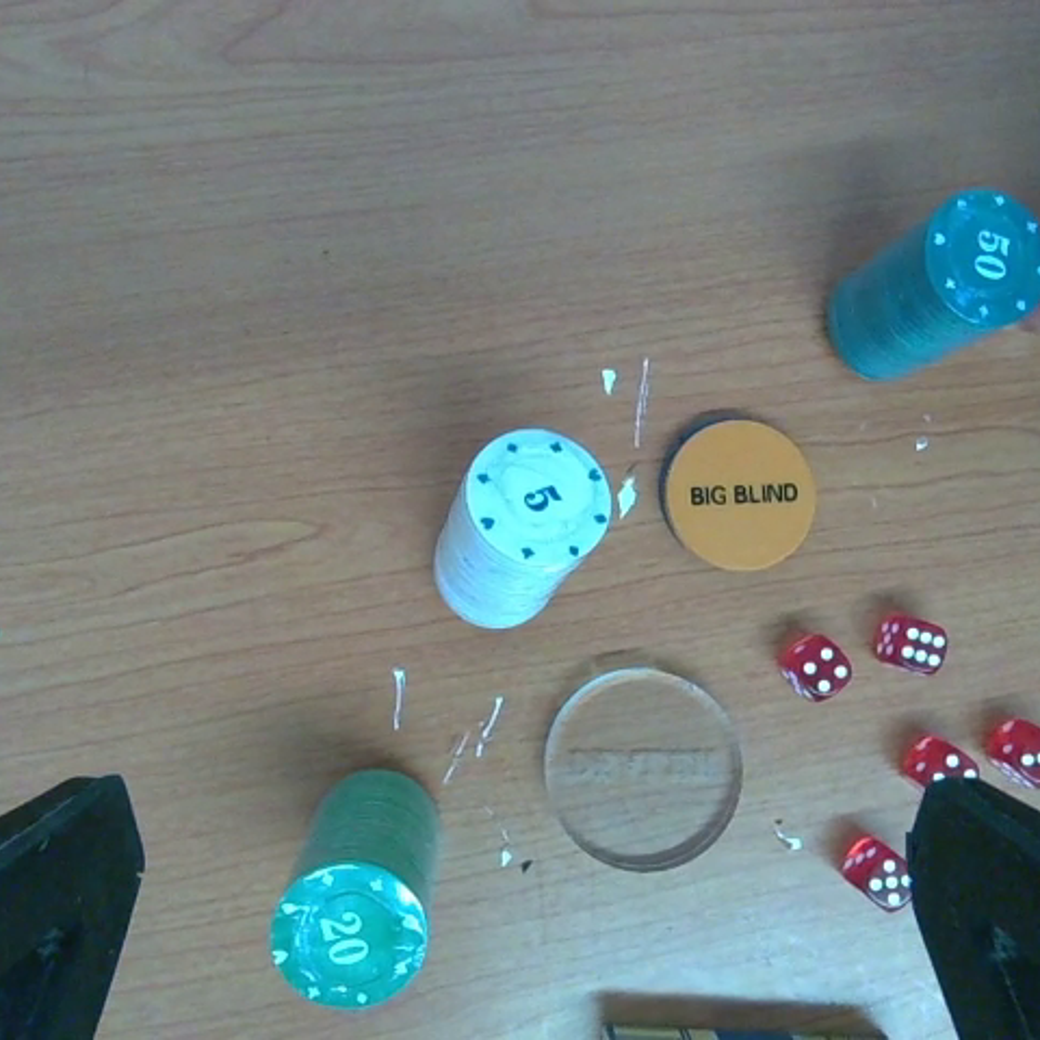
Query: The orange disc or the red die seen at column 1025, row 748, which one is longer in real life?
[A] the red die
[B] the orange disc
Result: [B] the orange disc
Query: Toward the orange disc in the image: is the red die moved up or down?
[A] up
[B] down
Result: [A] up
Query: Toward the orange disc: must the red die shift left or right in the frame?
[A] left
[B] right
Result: [A] left
